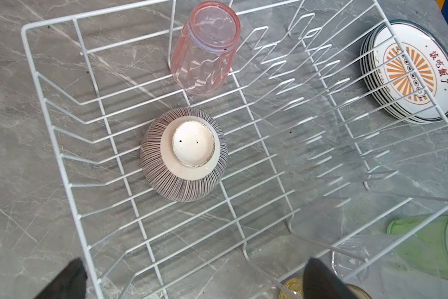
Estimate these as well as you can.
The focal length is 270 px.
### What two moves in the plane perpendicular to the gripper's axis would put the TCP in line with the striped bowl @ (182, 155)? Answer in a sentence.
Aligning the claw with the striped bowl @ (182, 155) in gripper coordinates takes 1.2cm left and 7.4cm down.

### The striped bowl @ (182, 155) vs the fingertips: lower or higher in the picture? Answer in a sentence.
The striped bowl @ (182, 155) is higher in the picture.

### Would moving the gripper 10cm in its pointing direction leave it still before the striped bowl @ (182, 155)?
Yes

